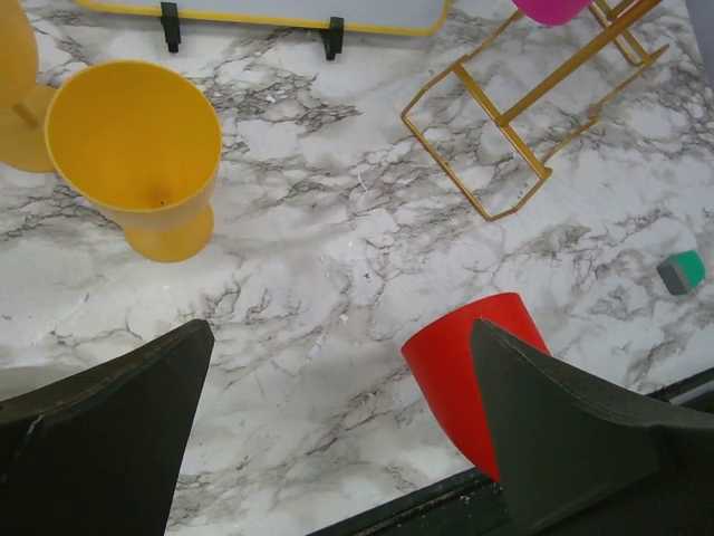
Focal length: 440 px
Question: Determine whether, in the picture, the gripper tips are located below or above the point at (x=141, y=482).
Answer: above

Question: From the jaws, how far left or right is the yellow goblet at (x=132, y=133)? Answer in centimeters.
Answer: 13.7 centimeters left

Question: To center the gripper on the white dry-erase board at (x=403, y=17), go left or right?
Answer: right

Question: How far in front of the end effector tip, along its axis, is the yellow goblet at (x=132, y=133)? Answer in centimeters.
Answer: approx. 16.2 centimeters

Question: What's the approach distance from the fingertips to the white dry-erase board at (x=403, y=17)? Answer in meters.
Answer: approx. 0.397 meters

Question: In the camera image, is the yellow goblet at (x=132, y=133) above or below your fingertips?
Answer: above

